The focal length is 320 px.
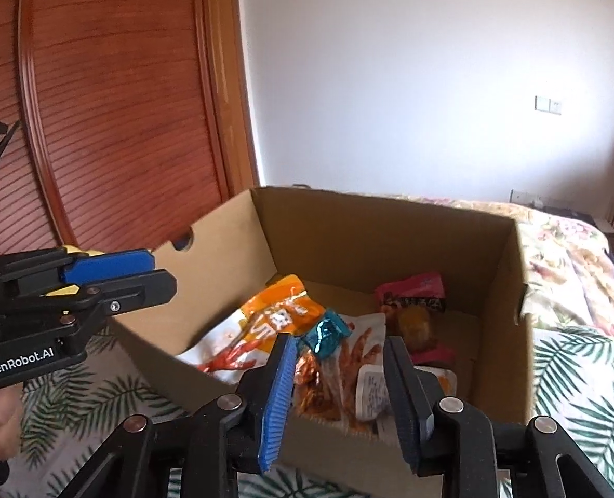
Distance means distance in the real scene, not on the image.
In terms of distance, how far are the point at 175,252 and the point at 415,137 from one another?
1787 mm

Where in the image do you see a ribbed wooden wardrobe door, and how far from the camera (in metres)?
[103,87], 0.705 metres

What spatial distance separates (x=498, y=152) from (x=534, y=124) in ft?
0.951

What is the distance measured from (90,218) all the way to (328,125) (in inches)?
62.38

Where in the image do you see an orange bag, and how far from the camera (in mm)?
(275, 313), 304 mm

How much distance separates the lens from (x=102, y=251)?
81.8 centimetres

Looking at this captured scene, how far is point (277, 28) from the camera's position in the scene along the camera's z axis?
1.738 meters

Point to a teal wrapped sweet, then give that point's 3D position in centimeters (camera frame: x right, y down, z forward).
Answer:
[326, 334], at (1.8, 7.8, 28.4)

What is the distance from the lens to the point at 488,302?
11.07 inches

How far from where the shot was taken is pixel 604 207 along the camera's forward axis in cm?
132.7

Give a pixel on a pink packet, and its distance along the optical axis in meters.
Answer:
[412,292], 0.313 meters

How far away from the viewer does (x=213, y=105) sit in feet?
3.682

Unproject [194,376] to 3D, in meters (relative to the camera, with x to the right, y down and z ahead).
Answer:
(-0.064, 0.070, 0.160)

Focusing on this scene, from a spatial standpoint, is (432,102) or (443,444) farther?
(432,102)

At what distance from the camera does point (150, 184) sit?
3.127ft

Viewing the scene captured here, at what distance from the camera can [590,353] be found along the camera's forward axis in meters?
0.227

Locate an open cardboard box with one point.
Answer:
(389, 238)

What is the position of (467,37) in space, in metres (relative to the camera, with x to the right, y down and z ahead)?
(0.837, -1.179, 1.305)

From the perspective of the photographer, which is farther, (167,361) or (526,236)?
(526,236)

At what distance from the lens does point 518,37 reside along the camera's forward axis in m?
1.159

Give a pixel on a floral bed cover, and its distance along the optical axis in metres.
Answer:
[571,253], 0.769 metres

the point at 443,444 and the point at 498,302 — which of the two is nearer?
the point at 443,444

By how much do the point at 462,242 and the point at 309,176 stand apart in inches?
79.19
